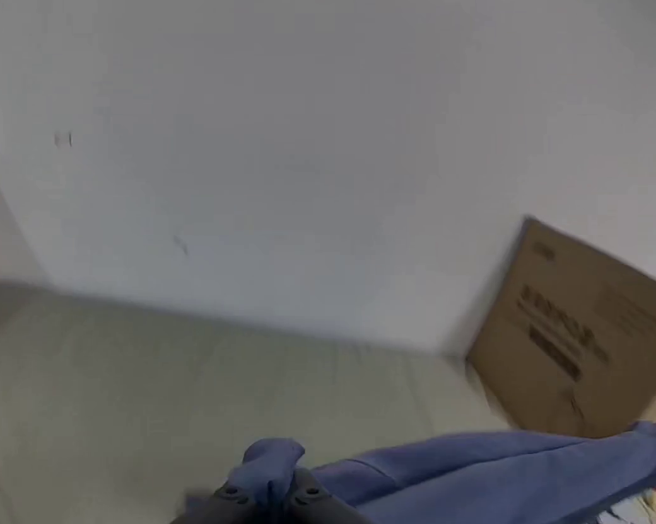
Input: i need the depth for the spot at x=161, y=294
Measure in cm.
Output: 83.0 centimeters
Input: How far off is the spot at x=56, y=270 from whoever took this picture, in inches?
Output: 29.2 inches
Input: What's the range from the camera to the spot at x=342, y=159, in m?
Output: 0.829 meters
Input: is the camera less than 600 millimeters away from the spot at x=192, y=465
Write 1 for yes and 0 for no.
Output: 1
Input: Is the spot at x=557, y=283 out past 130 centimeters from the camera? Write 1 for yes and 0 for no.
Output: 0
